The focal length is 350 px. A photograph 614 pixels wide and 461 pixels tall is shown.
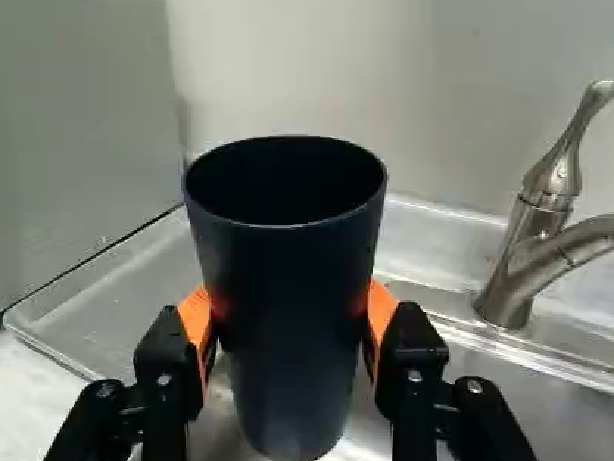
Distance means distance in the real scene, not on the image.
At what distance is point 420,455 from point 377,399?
0.130 ft

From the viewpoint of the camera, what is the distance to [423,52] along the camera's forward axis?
0.428 m

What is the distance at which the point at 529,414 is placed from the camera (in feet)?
1.290

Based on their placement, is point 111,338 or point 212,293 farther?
point 111,338

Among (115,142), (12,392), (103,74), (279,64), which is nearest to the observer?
(12,392)

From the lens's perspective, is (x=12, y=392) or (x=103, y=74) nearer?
(x=12, y=392)

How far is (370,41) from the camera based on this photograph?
44.2 centimetres

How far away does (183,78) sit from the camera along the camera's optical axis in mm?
561

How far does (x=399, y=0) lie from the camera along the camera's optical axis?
41.1 cm

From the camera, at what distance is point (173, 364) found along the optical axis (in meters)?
0.119

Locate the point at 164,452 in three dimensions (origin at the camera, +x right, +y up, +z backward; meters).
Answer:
(-0.041, -0.063, -0.098)

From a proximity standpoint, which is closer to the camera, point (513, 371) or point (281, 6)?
point (513, 371)

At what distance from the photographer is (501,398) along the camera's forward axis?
12.0 cm

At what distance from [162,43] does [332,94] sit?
0.238 meters

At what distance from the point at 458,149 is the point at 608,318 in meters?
0.277

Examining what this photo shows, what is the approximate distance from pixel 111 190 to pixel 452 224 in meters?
0.455

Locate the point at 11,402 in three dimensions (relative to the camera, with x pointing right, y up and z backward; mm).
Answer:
(-263, -153, -295)

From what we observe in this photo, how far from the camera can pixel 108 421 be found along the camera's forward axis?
0.356 ft

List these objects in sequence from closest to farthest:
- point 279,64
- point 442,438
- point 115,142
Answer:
1. point 442,438
2. point 115,142
3. point 279,64

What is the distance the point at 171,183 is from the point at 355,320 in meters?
0.485

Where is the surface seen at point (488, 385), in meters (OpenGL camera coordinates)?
(0.062, -0.053, -0.125)

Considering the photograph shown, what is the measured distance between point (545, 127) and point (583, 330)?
24.0 centimetres

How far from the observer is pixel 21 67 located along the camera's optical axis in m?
0.306
